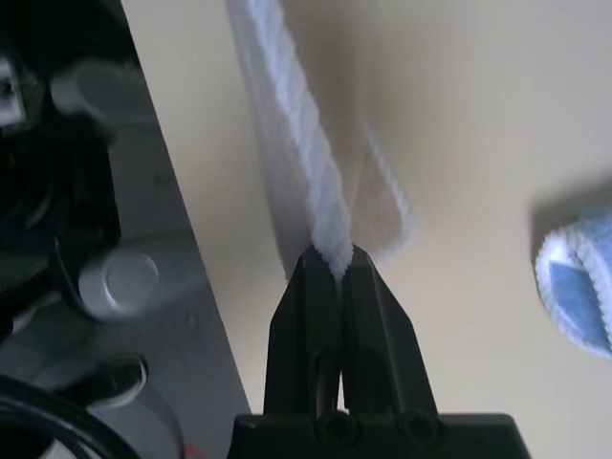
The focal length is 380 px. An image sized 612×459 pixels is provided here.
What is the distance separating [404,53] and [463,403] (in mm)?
258

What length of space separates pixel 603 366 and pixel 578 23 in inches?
9.34

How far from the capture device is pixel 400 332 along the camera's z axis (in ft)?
0.29

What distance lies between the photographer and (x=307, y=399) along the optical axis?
7.4 cm

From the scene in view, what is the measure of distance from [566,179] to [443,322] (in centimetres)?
13.2

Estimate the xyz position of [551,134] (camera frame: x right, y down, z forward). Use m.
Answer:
(0.175, -0.066, 0.260)

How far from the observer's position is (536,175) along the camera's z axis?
262mm

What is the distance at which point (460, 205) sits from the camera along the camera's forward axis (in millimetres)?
270

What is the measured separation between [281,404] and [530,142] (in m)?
0.27

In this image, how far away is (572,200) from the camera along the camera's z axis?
258 millimetres

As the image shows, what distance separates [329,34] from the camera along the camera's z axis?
0.28 metres

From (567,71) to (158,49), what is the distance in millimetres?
308

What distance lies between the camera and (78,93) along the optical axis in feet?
1.44

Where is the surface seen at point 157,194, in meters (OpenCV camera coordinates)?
(-0.427, -0.103, 1.120)

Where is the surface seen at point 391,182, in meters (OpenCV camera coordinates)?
(0.067, -0.035, 0.276)

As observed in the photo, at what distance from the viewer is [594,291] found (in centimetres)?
24.3

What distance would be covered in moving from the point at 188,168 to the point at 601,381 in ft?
1.11

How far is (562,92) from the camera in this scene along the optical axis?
0.851 ft
